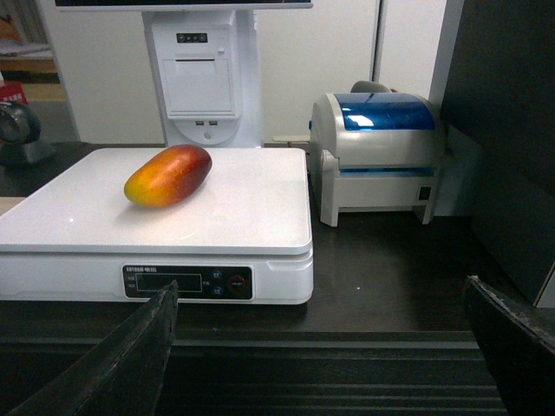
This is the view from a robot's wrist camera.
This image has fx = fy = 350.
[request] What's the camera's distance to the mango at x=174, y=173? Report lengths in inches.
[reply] 15.3 in
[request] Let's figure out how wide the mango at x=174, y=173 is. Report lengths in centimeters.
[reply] 5.7 cm
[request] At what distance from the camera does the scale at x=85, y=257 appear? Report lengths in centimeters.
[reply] 35.4 cm
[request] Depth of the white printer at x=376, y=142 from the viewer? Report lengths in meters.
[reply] 0.473 m
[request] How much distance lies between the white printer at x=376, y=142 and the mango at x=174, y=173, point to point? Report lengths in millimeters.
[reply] 267 mm
